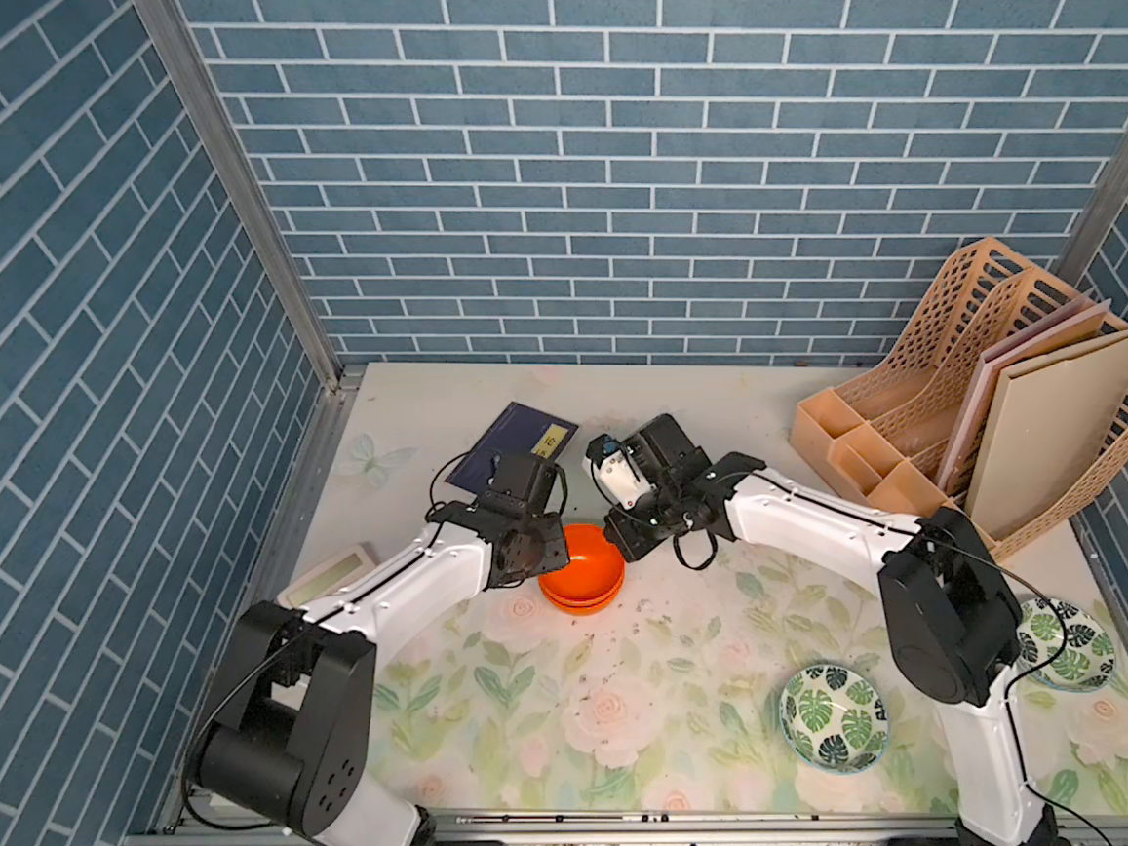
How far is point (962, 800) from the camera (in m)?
0.656
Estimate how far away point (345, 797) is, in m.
0.477
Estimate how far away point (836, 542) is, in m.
0.595
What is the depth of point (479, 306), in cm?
117.2
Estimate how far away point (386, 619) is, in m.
0.506
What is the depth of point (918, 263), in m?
1.107
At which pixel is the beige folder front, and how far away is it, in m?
(1052, 414), 0.965 m
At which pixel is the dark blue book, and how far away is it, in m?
(518, 428), 1.144 m
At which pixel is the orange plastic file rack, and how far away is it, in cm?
(885, 431), 110.2 cm
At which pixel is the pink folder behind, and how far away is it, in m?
(957, 465), 0.940 m
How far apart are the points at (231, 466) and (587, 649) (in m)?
0.549
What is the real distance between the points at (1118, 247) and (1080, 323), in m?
0.219
